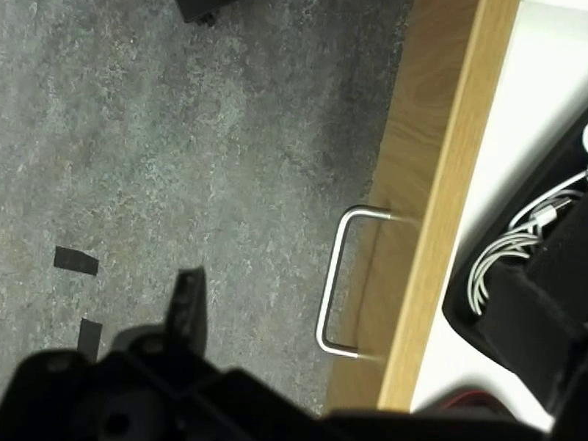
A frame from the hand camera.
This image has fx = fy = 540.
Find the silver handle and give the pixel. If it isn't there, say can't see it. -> (x=330, y=282)
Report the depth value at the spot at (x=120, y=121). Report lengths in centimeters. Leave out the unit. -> 111.7
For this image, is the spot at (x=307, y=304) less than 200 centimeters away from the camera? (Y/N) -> Y.
